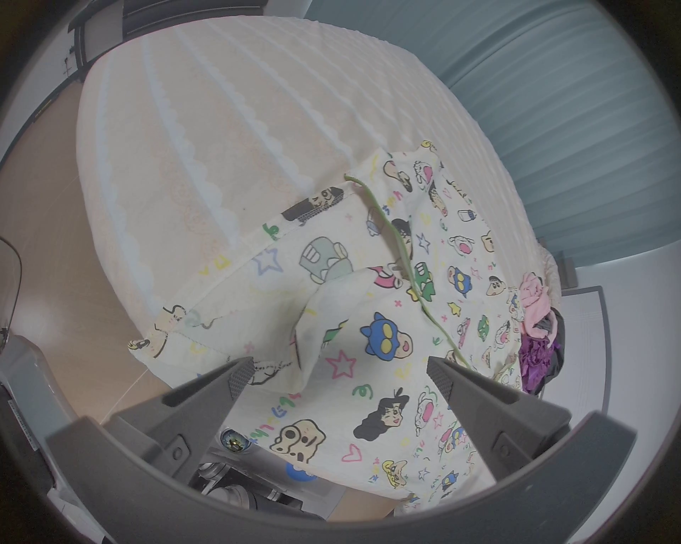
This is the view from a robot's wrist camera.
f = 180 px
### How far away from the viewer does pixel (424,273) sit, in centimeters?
approx. 20.7 centimeters

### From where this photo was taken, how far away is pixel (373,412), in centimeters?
approx. 14.9 centimeters

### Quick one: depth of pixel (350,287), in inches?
approx. 6.0 inches

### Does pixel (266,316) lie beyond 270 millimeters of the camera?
no

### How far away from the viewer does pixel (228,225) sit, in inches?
approx. 5.0 inches

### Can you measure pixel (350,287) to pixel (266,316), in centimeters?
approx. 7.0 centimeters

